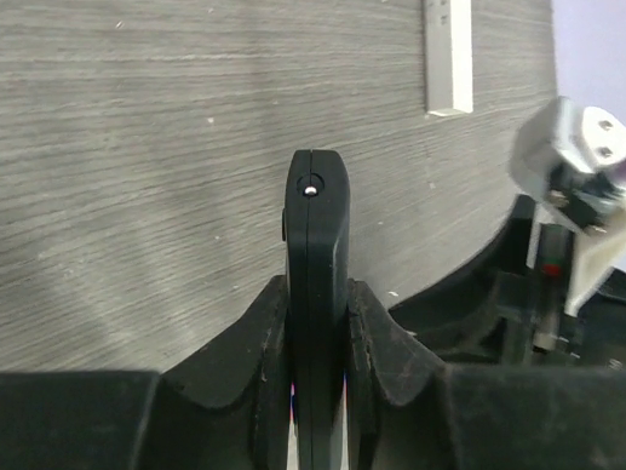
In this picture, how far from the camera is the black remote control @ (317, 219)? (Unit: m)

Roughly 0.101 m from the viewpoint.

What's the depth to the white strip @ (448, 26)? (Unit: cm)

37.7 cm from the camera.

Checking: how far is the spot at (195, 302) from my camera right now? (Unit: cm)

Close to 23.1 cm.

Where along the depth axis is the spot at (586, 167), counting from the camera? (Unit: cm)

It's 18.1 cm away.

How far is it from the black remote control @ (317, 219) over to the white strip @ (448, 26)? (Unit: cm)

32.9 cm or so.

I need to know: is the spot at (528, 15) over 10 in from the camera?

yes

